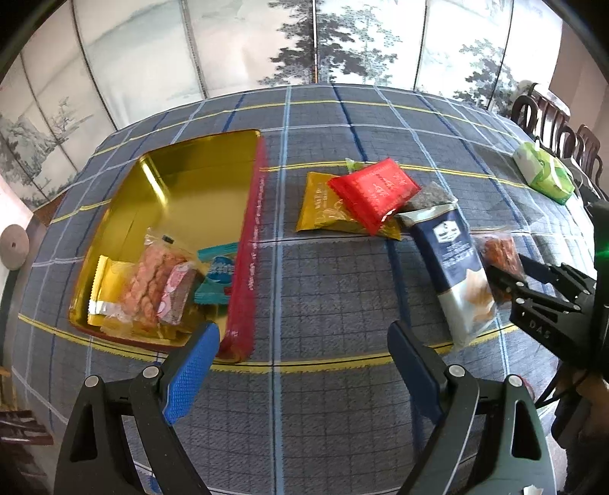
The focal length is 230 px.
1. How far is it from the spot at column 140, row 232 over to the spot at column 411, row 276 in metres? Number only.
0.297
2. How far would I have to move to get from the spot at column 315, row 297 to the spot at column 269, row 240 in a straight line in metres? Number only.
0.070
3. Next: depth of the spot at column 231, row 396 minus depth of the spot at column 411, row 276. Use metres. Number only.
-0.043
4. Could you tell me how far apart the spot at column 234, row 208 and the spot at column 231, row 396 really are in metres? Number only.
0.182
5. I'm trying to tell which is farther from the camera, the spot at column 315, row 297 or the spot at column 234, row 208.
spot at column 234, row 208
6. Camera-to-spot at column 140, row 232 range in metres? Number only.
0.232
